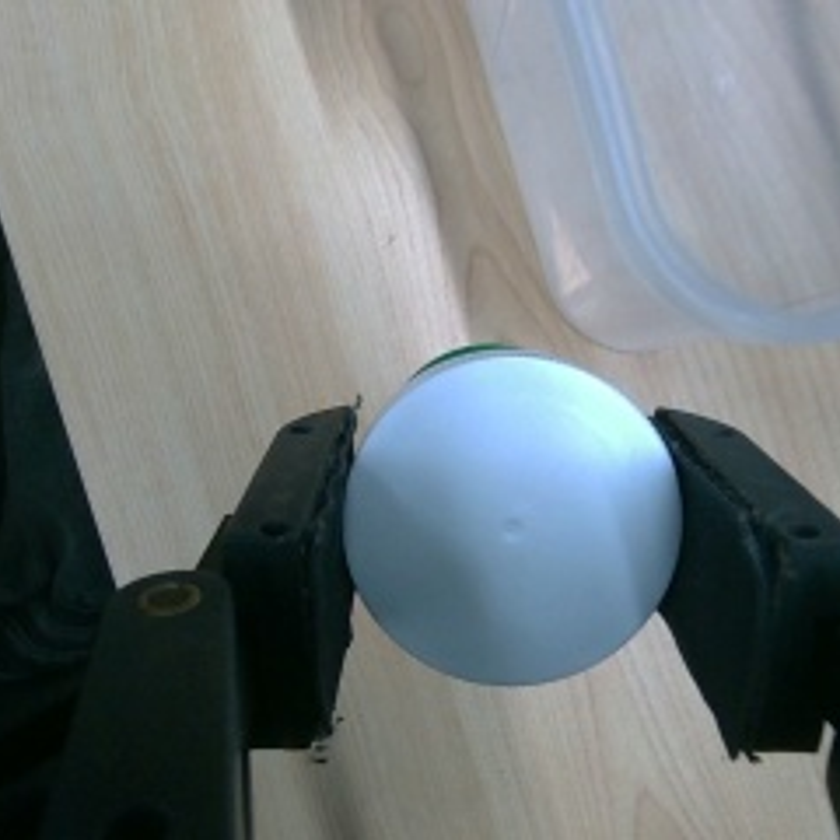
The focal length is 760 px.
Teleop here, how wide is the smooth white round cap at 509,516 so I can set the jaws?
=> 39 mm
